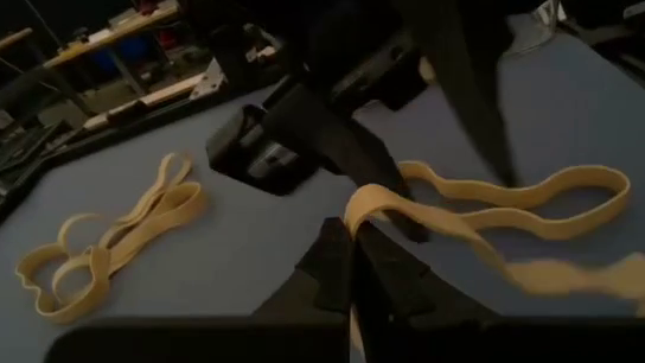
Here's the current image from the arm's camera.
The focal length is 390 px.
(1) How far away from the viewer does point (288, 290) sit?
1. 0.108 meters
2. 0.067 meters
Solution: 2
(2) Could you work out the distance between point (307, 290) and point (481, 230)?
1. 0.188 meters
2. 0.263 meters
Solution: 1
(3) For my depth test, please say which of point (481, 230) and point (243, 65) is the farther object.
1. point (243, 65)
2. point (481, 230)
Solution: 1
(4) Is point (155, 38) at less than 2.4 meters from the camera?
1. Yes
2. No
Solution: 2
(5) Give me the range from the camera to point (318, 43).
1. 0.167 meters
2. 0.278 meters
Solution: 1
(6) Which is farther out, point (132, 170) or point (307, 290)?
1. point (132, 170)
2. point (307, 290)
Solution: 1
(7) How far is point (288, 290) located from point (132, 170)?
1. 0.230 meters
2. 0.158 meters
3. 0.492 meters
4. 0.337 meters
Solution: 3
